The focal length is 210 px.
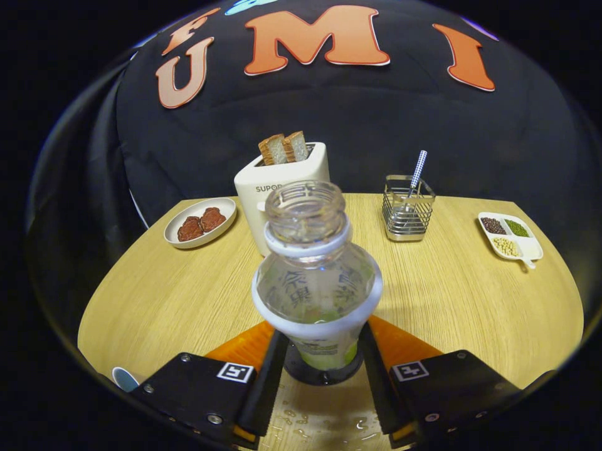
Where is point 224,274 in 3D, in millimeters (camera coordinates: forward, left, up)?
(315, 129, -90)

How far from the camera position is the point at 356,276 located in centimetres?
8.3

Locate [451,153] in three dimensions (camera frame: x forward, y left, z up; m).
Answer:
(0.369, -0.353, 0.209)

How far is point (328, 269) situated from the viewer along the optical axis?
79 millimetres

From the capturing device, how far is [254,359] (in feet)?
0.268

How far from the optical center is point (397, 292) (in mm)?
237

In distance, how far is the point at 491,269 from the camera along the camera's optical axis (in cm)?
22.3

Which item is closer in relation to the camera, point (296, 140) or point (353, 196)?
point (296, 140)

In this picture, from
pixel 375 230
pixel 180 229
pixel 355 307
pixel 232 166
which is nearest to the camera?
pixel 355 307

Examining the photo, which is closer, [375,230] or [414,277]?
[414,277]

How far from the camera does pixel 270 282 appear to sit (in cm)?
8.7

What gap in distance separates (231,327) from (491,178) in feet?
2.238

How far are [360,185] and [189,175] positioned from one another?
1.997 ft

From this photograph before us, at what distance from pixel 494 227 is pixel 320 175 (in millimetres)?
360

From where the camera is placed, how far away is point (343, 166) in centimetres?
48.6

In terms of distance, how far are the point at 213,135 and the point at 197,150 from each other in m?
0.099

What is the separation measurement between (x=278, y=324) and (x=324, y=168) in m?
0.249

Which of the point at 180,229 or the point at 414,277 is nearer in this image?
the point at 414,277

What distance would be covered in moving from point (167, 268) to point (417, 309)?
0.437 m

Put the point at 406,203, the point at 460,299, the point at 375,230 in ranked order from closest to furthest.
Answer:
the point at 460,299, the point at 406,203, the point at 375,230

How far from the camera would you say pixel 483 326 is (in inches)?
5.91

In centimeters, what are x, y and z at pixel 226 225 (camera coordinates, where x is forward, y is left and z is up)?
(41.8, 16.0, 0.0)

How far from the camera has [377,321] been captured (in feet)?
0.389
